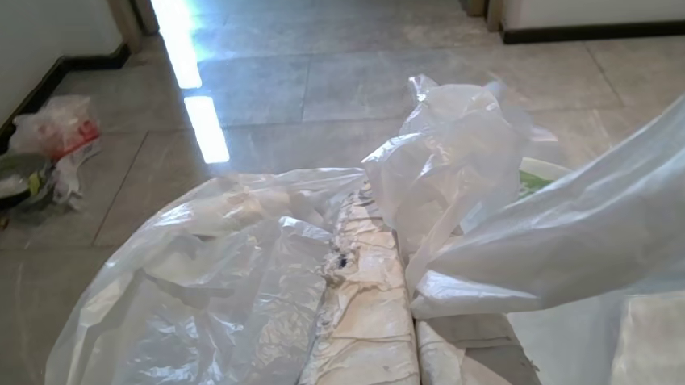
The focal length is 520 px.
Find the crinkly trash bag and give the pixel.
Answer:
(190, 323)

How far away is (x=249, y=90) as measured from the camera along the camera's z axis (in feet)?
4.911

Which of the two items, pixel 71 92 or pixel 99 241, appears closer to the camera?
pixel 99 241

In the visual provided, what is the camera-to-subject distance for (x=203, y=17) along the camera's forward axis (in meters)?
1.917

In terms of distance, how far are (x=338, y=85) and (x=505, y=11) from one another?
1.824 ft

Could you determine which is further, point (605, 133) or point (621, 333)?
point (605, 133)

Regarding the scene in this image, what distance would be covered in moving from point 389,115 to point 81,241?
0.775 meters

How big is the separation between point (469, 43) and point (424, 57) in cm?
16.2

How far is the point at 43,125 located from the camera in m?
1.254

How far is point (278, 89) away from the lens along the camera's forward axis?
1492 mm

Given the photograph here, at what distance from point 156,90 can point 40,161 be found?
0.444 m

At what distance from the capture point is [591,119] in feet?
4.191

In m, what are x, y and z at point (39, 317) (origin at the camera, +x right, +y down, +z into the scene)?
(-0.557, 0.231, 0.951)

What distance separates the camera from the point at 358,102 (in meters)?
1.409

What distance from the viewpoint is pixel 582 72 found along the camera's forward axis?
1442 mm

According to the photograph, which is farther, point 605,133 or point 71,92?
point 71,92

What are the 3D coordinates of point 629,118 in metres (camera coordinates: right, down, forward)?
(0.697, -0.179, 1.263)

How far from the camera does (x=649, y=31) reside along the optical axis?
1.557 metres
